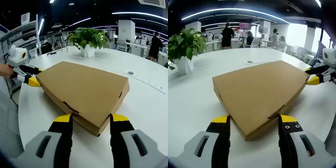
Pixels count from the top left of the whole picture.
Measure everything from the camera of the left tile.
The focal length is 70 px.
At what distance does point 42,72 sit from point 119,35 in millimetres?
6017

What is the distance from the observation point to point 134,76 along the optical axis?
0.33 meters

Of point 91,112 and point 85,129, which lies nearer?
point 91,112

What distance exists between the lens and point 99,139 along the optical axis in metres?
0.14

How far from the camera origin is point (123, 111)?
0.19 meters

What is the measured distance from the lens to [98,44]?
59.4cm

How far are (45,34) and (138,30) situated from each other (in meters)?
8.37

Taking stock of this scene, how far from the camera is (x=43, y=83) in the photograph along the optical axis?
195mm

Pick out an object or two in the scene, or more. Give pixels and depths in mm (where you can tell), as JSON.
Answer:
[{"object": "potted green plant", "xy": [87, 40], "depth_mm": 550}, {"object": "round socket", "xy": [130, 72], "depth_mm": 369}, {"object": "table", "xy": [160, 105]}, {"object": "closed brown cardboard shoe box", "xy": [83, 87], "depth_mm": 157}]

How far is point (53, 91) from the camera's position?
164mm

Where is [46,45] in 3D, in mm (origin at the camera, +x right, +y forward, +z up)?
(-1507, 2340, 1461)

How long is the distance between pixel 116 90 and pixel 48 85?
168 mm

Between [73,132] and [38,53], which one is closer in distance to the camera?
[73,132]

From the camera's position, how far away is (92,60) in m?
0.57

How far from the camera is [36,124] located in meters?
0.18

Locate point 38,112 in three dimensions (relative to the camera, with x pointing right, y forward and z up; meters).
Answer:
(-0.166, 0.219, -0.102)

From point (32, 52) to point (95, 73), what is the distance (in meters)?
2.35

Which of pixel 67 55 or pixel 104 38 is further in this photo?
pixel 67 55
